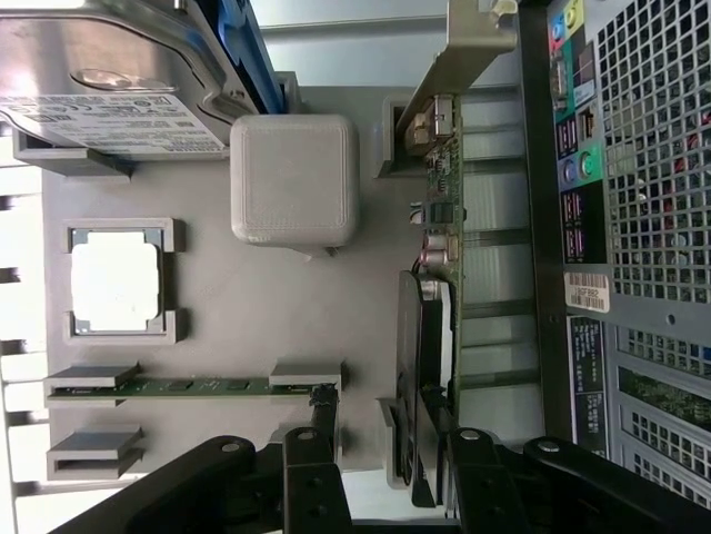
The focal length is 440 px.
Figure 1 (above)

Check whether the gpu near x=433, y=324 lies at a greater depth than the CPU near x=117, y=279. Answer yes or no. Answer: no
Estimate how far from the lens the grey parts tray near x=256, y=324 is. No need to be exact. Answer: roughly 24 cm
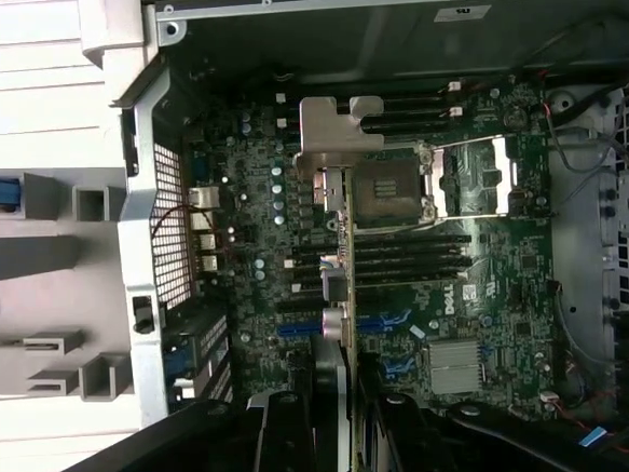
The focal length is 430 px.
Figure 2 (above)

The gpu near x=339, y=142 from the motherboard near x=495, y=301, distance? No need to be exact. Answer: roughly 29 cm
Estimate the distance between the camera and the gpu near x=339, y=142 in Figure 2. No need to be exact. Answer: roughly 13 cm
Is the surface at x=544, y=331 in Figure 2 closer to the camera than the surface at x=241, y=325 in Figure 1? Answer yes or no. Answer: no
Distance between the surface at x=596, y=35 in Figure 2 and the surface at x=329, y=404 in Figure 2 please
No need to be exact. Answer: roughly 31 cm
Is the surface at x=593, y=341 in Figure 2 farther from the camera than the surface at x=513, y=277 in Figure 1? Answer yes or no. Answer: yes
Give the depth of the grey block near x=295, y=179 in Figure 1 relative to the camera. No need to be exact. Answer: roughly 10 cm
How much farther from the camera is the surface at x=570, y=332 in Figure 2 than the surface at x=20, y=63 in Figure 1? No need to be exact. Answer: 27 cm
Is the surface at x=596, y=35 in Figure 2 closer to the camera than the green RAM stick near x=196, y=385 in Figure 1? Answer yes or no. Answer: no
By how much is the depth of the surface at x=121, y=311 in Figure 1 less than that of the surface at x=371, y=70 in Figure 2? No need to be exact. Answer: 12 cm
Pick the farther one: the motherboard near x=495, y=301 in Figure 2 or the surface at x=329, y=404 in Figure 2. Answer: the motherboard near x=495, y=301 in Figure 2
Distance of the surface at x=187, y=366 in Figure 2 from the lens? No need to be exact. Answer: roughly 26 cm
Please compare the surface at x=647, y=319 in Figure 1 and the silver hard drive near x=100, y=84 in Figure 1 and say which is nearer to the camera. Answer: the silver hard drive near x=100, y=84 in Figure 1
